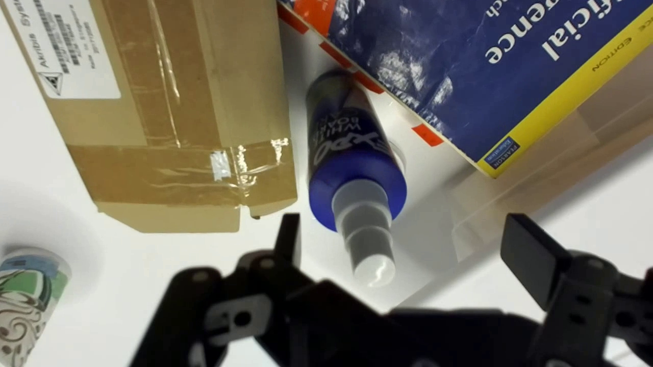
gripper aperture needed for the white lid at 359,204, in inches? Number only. 0.8
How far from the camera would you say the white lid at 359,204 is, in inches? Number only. 6.7
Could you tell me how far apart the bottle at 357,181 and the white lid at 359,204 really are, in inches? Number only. 0.6
